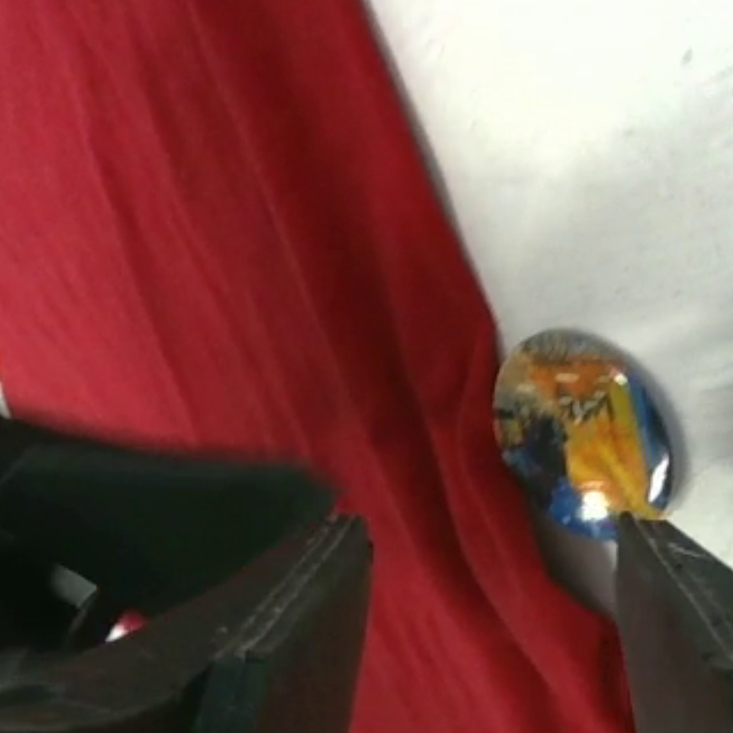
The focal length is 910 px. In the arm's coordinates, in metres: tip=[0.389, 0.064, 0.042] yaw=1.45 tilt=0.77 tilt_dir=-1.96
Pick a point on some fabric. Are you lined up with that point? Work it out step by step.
Fabric: at (95, 56)
Where the gripper would land if it went straight down: (597, 402)
Offset right in the image ~ -0.183 m
Offset up in the image ~ 0.020 m
Image right, in the arm's axes = (cos(yaw), sin(yaw)) = (cos(1.45), sin(1.45)) = (0.121, 0.993)
Image up, in the arm's axes = (-sin(yaw), cos(yaw)) = (-0.993, 0.121)
Move = offset right * image right + offset up * image up = -0.183 * (0.121, 0.993) + 0.020 * (-0.993, 0.121) = (-0.042, -0.179) m
Target = tip + move = (0.389, 0.064) + (-0.042, -0.179) = (0.347, -0.115) m
Length of the move = sqrt((-0.042)**2 + (-0.179)**2) = 0.184 m
Lined up (within 0.02 m)? 0.184 >= 0.02, so no
